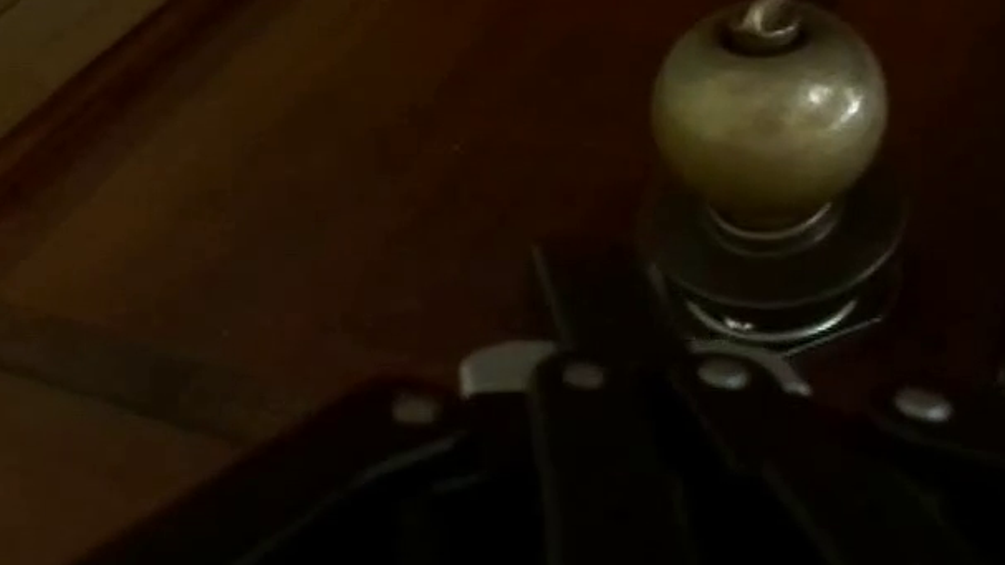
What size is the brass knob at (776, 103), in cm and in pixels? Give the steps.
Physical size: about 5.0 cm
Opposite edges: (686, 184), (855, 33)
Size in the image = sqrt((855 - 686)^2 + (184 - 33)^2) = 227 px
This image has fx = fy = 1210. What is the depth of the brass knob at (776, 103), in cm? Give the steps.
Distance = focal length * physical size / size in the image = 1210 * 5.0 / 227 = 26.7 cm
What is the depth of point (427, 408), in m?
0.120
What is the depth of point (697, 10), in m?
0.465
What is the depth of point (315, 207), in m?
0.431
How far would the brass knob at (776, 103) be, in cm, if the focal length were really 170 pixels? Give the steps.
Distance = focal length * physical size / size in the image = 170 * 5.0 / 227 = 3.7 cm
